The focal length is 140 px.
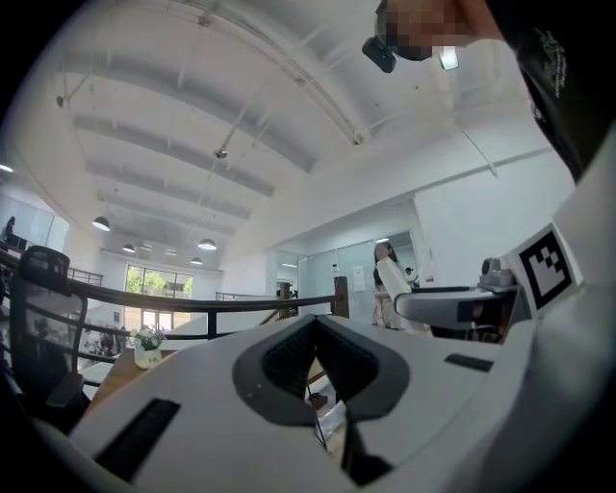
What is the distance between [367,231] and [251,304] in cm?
360.8

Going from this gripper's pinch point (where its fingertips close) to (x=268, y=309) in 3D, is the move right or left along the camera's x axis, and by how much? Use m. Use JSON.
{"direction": "left", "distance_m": 0.367}

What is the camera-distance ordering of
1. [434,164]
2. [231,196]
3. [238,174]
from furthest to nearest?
[231,196], [238,174], [434,164]

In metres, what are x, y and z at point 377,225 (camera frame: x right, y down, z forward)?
(1.814, -0.524, 3.720)

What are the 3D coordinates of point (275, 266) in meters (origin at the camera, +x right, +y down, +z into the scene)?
(-1.048, 0.634, 4.247)

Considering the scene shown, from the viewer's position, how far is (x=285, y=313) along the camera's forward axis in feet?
9.298

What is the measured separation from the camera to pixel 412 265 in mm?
3370

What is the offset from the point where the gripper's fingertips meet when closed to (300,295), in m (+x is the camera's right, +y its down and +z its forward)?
(-0.352, 1.665, 4.708)

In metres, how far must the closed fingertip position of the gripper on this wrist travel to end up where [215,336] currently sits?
1.081

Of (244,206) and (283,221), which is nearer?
(283,221)

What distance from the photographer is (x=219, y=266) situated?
6113mm

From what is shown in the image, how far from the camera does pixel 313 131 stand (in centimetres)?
225.0

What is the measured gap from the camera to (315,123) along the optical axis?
2.104 m

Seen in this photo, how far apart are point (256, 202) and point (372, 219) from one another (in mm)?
3490

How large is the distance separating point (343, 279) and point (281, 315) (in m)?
1.609

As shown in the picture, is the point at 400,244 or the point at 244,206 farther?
the point at 244,206

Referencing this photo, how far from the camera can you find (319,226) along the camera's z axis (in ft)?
8.423

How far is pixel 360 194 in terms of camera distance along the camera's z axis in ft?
6.745

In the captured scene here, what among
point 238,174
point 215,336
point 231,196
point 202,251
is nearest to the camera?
point 215,336

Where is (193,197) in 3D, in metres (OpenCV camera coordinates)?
(-3.460, -1.400, 3.515)

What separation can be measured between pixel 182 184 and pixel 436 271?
560.7 centimetres

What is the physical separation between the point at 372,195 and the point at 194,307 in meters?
2.271

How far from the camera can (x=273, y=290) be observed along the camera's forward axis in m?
3.996

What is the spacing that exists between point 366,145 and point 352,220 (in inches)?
52.12

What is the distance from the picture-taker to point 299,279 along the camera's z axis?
4.945m

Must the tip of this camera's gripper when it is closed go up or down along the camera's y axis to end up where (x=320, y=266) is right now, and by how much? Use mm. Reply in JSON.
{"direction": "down", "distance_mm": 662}

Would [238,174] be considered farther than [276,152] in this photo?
Yes
